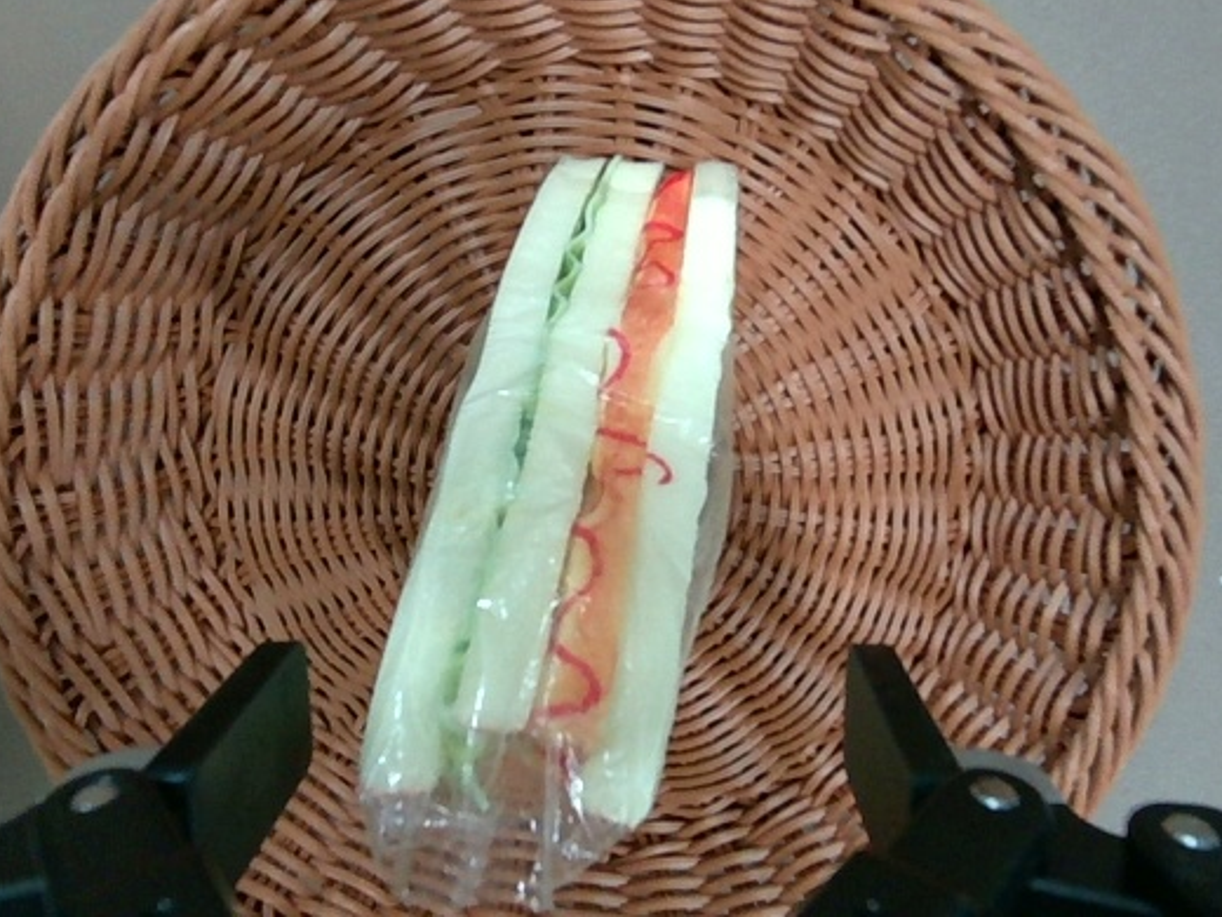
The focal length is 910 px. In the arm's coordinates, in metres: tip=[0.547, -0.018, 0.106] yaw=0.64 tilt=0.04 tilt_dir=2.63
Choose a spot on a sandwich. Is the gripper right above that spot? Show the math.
Sandwich: pixel (572, 541)
Spot straight below the gripper: (584, 656)
Offset right in the image ≈ -0.002 m
Offset up in the image ≈ 0.021 m
Image right, in the arm's axes = (cos(yaw), sin(yaw)) = (cos(0.64), sin(0.64)) = (0.802, 0.597)
Image up, in the arm's axes = (-sin(yaw), cos(yaw)) = (-0.597, 0.802)
Move = offset right × image right + offset up × image up = -0.002 × (0.802, 0.597) + 0.021 × (-0.597, 0.802) = (-0.014, 0.016) m
New position = tip + move = (0.547, -0.018) + (-0.014, 0.016) = (0.533, -0.002) m
Length of the move = √((-0.014)² + 0.016²) = 0.021 m
Lined up (within 0.02 m)? 0.021 ≥ 0.02, so no
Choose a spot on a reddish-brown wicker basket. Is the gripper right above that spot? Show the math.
Reddish-brown wicker basket: pixel (200, 259)
Spot straight below the gripper: (584, 656)
Offset right in the image ≈ -0.107 m
Offset up in the image ≈ 0.070 m
Image right, in the arm's axes = (cos(yaw), sin(yaw)) = (cos(0.64), sin(0.64)) = (0.802, 0.597)
Image up, in the arm's axes = (-sin(yaw), cos(yaw)) = (-0.597, 0.802)
Move = offset right × image right + offset up × image up = -0.107 × (0.802, 0.597) + 0.070 × (-0.597, 0.802) = (-0.128, -0.008) m
New position = tip + move = (0.547, -0.018) + (-0.128, -0.008) = (0.419, -0.026) m
Length of the move = √((-0.128)² + (-0.008)²) = 0.128 m
Lined up (within 0.02 m)? 0.128 ≥ 0.02, so no
